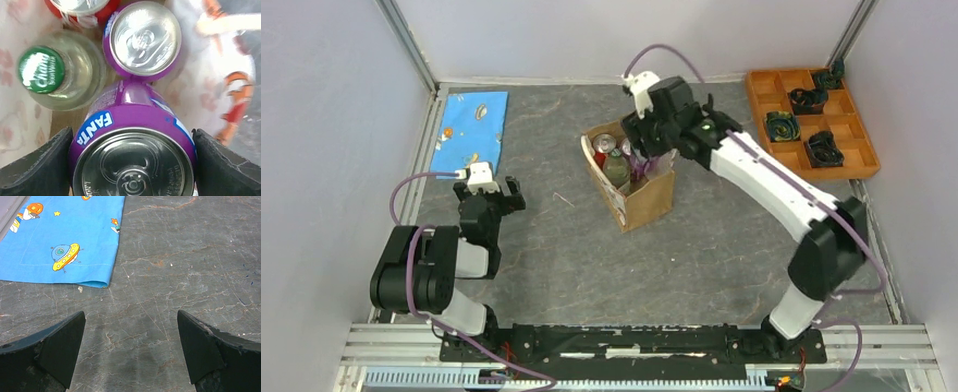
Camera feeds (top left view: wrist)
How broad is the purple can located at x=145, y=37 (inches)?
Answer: 2 in
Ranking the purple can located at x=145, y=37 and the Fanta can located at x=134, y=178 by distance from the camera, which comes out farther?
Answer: the purple can
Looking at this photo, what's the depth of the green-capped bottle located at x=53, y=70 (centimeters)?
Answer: 15 cm
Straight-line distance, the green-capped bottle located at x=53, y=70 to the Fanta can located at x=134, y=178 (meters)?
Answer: 0.07 m
